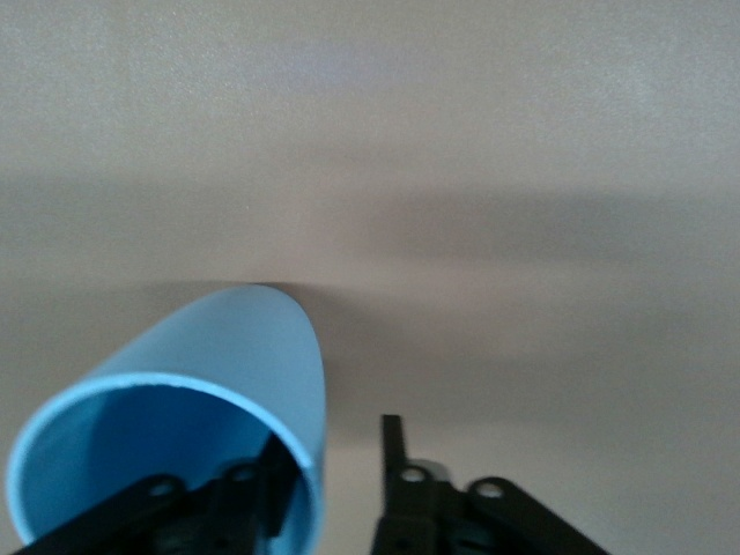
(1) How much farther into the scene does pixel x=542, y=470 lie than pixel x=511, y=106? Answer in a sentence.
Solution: The distance from the camera to pixel x=542, y=470 exceeds that to pixel x=511, y=106 by 2.1 inches.
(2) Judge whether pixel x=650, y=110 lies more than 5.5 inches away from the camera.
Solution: yes
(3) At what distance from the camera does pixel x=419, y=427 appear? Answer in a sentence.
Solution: In camera coordinates, pixel x=419, y=427 has a depth of 8.8 inches.
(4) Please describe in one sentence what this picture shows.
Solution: A black two-fingered gripper has one finger inside the opening of a light blue cup, against a plain greyish-beige surface.
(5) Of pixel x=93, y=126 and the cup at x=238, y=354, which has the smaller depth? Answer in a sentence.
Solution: Depth-wise, of pixel x=93, y=126 and the cup at x=238, y=354, the nearer is the cup at x=238, y=354.
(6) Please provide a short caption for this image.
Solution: Robot gripper at a blue cup
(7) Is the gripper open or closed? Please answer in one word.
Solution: Open
